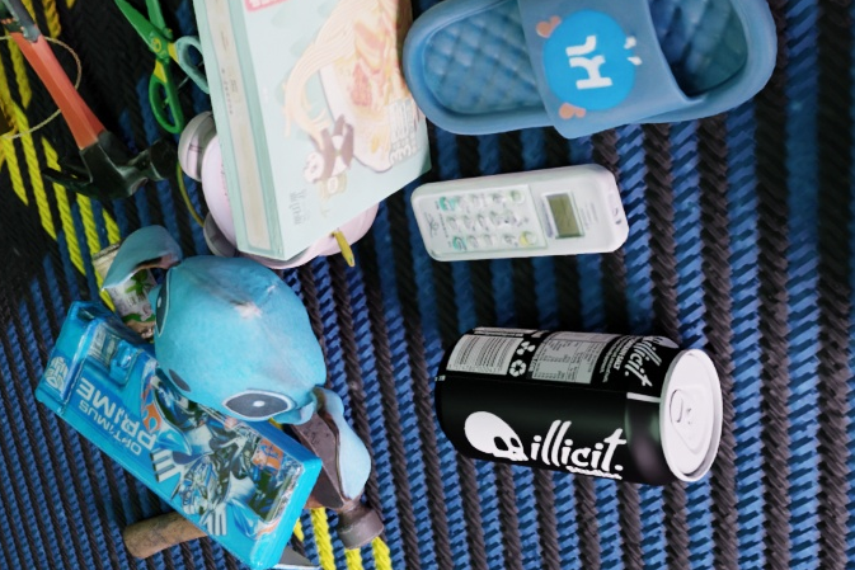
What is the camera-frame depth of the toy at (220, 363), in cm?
79.3
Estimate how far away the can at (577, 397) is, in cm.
66.9
